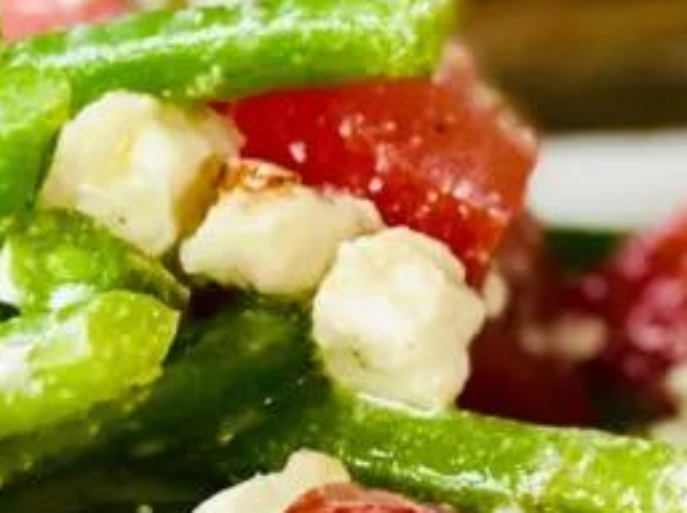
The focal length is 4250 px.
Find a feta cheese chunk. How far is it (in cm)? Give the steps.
Position in the image: (273, 231)
Opposite edges: (183, 247), (378, 215)
Span in pixels = sqrt((378 - 183)^2 + (247 - 215)^2) = 198 px
True span ≈ 1.5 cm
Distance = focal length * true span / span in pixels = 4250 * 1.5 / 198 = 32.2 cm
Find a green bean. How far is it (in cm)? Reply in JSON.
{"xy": [533, 471], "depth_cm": 31.7}
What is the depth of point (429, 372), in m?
0.317
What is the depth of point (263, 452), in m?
0.322
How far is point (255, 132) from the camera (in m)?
0.333
